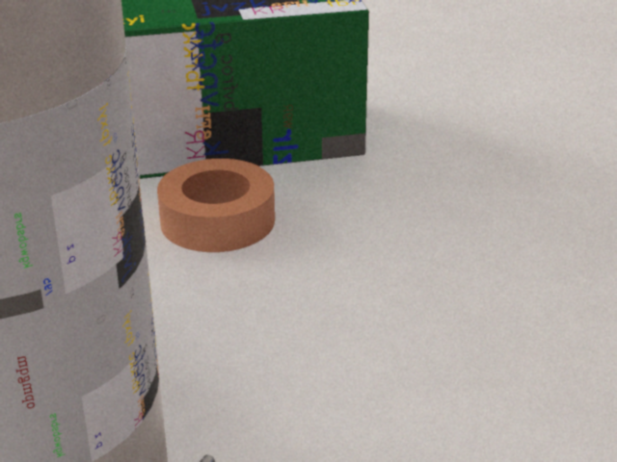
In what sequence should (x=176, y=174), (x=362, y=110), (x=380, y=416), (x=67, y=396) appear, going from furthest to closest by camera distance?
(x=362, y=110) > (x=176, y=174) > (x=380, y=416) > (x=67, y=396)

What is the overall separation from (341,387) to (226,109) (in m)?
0.18

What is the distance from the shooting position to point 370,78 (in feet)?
2.13

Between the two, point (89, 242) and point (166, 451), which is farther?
point (166, 451)

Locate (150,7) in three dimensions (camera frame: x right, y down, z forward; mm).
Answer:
(-77, -110, 527)

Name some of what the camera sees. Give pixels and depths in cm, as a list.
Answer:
- box (246, 80): 52.9 cm

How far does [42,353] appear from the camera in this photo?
292 millimetres

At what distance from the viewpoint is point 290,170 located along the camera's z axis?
0.55 m

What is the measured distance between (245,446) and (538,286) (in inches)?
6.16

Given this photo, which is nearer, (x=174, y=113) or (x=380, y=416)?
(x=380, y=416)

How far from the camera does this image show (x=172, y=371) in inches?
16.44

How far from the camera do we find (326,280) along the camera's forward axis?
1.539 ft

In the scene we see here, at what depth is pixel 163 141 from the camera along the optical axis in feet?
1.76

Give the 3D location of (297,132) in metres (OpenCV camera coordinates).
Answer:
(-0.006, -0.051, 0.550)

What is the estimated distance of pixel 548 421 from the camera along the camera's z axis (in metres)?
0.39

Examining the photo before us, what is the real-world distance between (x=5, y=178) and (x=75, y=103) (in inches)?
0.99

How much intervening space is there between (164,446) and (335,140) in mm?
237

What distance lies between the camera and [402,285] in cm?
46.6
